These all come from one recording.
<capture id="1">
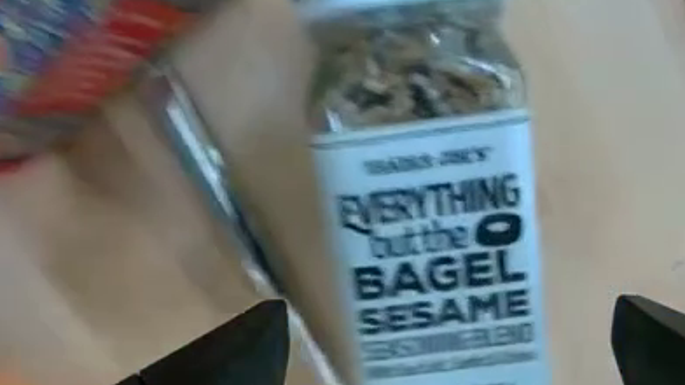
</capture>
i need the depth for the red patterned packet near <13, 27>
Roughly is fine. About 0.11 m.
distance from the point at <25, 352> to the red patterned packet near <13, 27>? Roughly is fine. About 0.11 m.
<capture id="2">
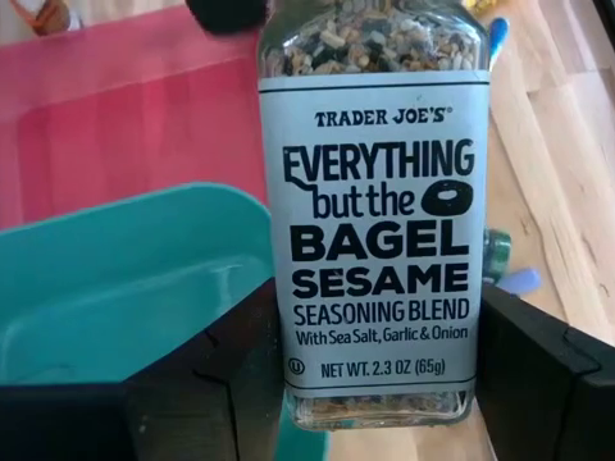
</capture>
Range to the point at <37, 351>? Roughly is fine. About 0.35 m.
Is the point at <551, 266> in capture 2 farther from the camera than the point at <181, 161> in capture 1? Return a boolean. True
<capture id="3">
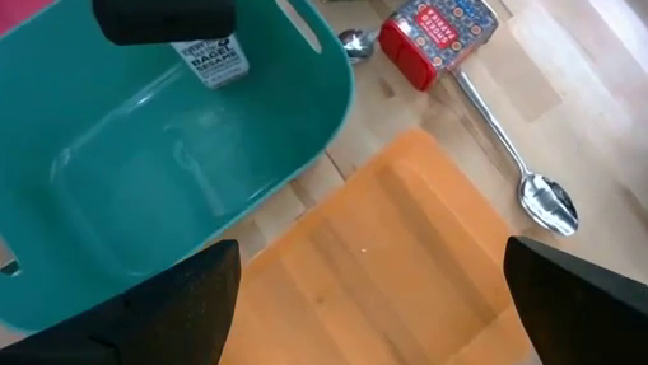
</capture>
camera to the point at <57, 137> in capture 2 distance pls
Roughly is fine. About 0.40 m.
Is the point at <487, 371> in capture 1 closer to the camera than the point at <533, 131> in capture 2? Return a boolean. True
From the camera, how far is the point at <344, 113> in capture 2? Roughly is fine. About 0.07 m.
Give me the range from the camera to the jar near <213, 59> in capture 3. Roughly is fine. About 0.33 m.
